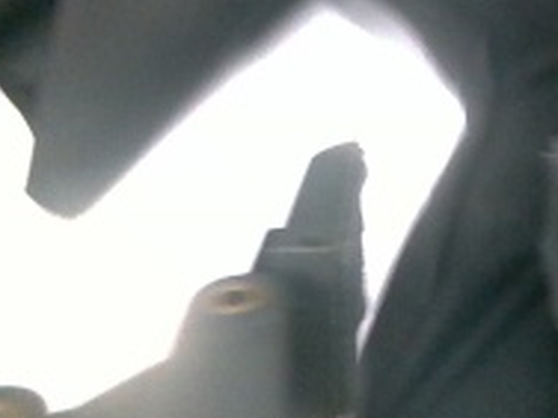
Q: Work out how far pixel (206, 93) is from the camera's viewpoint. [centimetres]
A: 15.2 cm
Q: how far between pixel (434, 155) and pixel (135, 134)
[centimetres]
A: 6.6 cm
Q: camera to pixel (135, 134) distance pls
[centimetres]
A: 14.8 cm
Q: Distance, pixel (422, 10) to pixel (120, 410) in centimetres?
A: 11.4 cm
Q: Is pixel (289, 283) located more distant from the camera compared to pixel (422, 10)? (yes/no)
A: no
